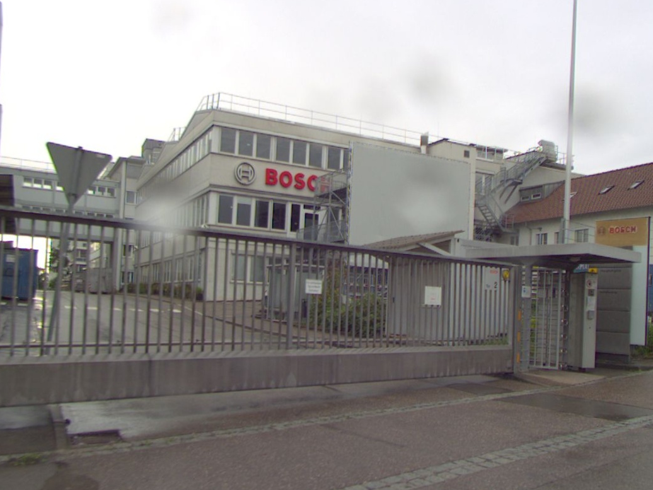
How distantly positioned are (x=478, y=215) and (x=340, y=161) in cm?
1270

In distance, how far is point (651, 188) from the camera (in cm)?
4082

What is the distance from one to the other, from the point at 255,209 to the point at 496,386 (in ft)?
125

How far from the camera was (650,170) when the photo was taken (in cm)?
4423

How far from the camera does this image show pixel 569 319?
43.9 ft

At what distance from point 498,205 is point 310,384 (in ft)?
147

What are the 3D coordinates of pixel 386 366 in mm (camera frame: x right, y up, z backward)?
(941, -1842, -9737)

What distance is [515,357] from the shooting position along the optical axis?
1207 cm

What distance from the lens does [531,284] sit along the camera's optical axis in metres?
12.4

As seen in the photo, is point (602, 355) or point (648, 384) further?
point (602, 355)

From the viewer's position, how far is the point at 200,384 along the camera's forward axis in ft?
25.3

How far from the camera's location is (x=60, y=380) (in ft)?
21.9

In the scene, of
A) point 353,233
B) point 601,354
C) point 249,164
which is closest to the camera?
point 601,354

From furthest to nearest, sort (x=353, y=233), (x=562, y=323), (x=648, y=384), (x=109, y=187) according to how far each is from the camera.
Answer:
(x=109, y=187) > (x=353, y=233) > (x=562, y=323) > (x=648, y=384)

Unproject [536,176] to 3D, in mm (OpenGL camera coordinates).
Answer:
(18111, 5674, -54669)

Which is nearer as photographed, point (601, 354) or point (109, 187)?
point (601, 354)

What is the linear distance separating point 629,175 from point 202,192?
30.2 meters

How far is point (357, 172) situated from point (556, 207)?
20.0 m

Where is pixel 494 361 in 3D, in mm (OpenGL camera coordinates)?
(3082, -2049, -11433)

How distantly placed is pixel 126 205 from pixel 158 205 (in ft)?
85.5

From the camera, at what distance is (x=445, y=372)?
10586 mm

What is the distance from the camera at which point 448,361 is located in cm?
1064

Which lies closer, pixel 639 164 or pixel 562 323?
pixel 562 323
